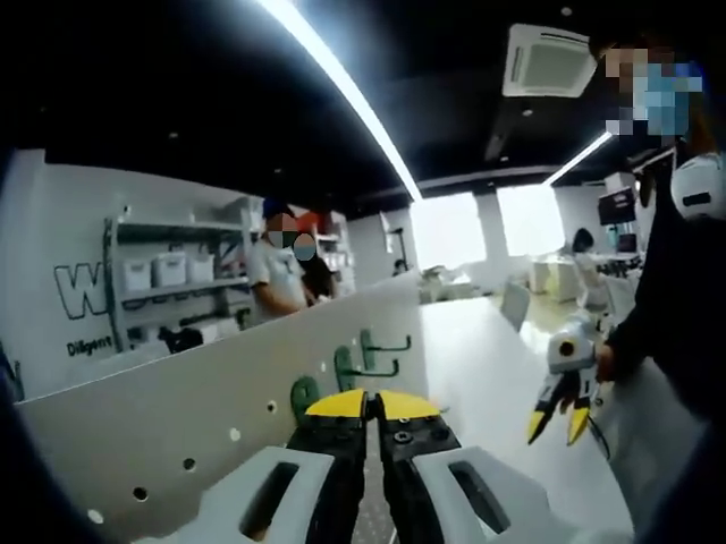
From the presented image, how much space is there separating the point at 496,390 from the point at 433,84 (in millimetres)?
2688

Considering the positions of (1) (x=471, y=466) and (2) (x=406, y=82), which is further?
(2) (x=406, y=82)

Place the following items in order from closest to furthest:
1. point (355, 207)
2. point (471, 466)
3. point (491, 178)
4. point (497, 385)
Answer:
1. point (471, 466)
2. point (497, 385)
3. point (491, 178)
4. point (355, 207)

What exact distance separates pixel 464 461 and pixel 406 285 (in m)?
0.40

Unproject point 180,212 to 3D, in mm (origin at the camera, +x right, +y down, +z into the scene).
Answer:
(-2004, -701, 1958)

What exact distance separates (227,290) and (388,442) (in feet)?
9.22

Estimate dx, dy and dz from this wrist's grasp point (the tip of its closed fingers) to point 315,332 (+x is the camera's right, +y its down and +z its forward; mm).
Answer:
(-28, -17, 17)

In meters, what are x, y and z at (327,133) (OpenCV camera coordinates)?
(-0.488, -1.777, 2.559)

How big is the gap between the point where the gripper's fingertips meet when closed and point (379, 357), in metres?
0.13

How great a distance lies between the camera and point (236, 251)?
100.69 inches

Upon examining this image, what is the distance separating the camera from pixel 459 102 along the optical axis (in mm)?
2159

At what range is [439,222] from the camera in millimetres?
5043

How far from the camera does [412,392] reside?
15.10 inches

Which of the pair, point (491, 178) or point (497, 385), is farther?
point (491, 178)

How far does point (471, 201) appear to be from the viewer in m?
4.74

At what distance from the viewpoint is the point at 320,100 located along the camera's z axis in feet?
6.32

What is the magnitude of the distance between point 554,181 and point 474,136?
9.284 feet

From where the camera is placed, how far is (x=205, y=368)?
0.223ft

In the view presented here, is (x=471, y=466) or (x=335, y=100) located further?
(x=335, y=100)

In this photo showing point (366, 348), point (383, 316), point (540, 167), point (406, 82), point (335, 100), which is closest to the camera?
point (366, 348)

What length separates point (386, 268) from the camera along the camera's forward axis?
5.37 meters

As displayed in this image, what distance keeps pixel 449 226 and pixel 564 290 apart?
278.8cm

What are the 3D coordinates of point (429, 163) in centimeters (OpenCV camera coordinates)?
(114.1, -208.2, 396.2)

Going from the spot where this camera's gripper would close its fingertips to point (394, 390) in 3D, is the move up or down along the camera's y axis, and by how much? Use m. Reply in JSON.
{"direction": "down", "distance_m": 0.092}

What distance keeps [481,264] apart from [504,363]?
4.57 m

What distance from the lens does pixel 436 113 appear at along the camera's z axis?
242.7cm

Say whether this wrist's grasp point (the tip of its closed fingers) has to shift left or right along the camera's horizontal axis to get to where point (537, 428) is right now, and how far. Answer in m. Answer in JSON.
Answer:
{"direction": "right", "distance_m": 0.211}
